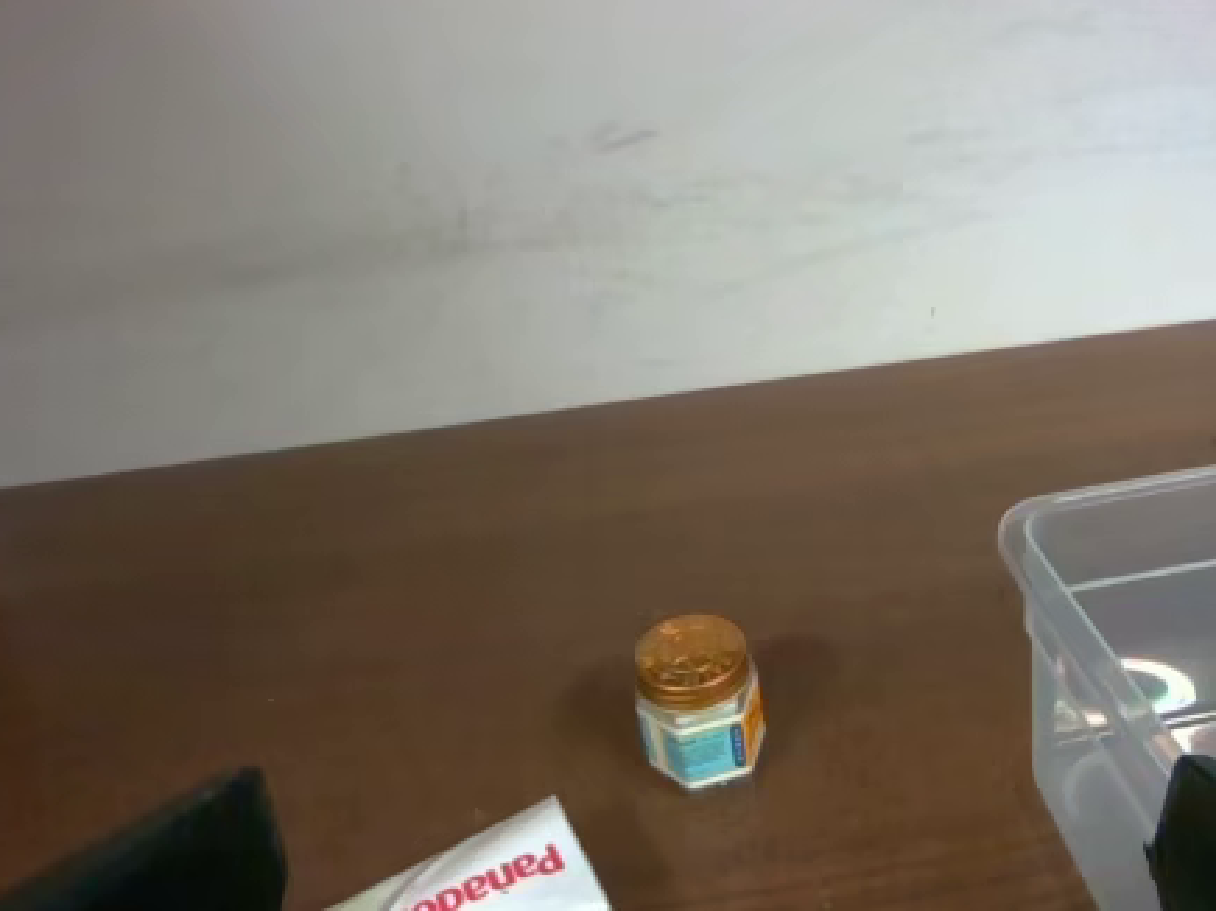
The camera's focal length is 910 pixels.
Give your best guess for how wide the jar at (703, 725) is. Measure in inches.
1.7 in

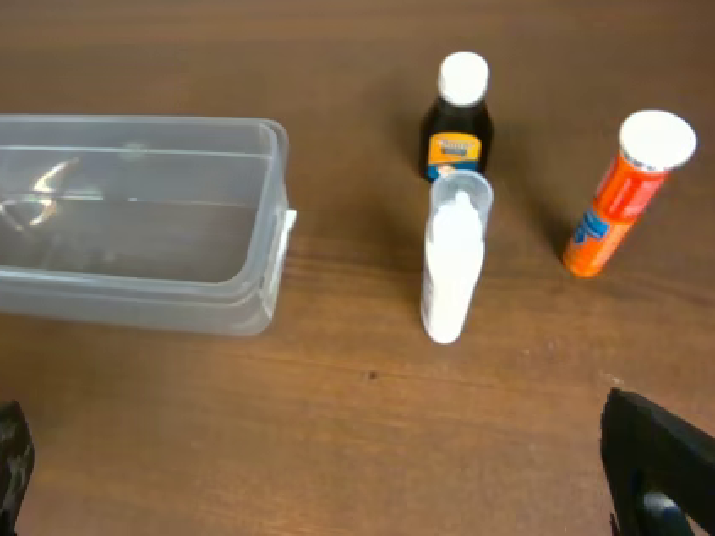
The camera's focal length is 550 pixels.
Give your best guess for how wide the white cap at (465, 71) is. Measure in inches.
1.2 in

